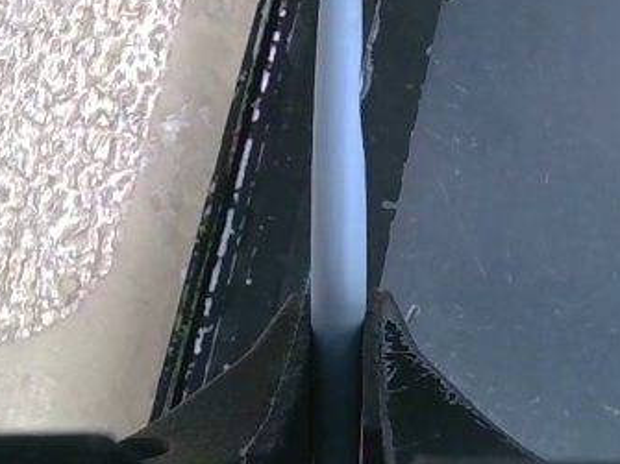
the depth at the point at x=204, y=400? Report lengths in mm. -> The camera is 92 mm from the point at x=204, y=400.
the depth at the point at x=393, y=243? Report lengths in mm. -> The camera is 455 mm from the point at x=393, y=243.
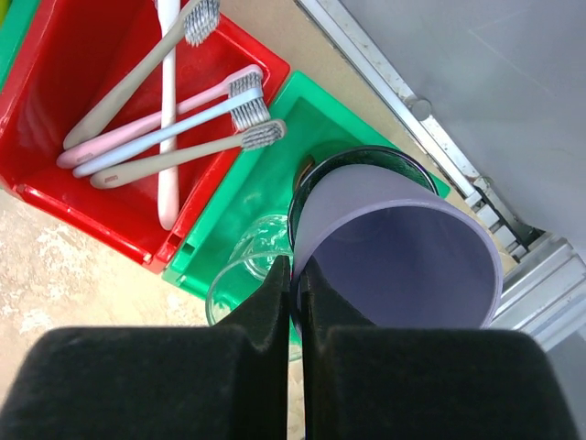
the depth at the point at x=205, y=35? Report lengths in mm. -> The camera is 159 mm from the point at x=205, y=35.
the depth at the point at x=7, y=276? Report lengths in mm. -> The camera is 304 mm from the point at x=7, y=276.
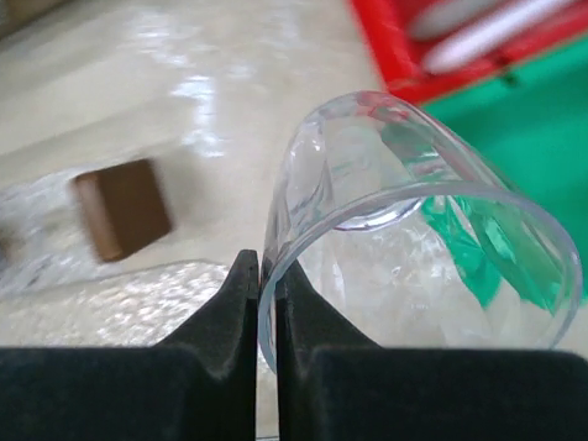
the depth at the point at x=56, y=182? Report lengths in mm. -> The camera is 398 mm from the point at x=56, y=182.
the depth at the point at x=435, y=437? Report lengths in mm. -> The camera is 32 mm from the point at x=435, y=437.
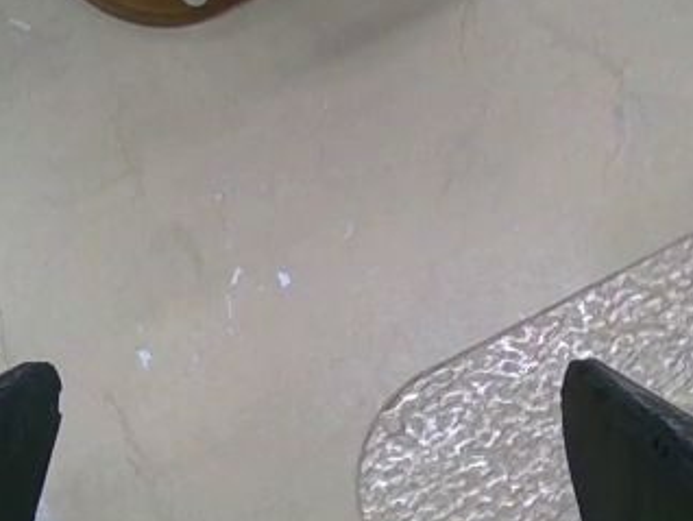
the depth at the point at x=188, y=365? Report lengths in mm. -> The camera is 386 mm from the point at x=188, y=365.
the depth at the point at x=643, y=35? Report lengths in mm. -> The camera is 424 mm from the point at x=643, y=35.
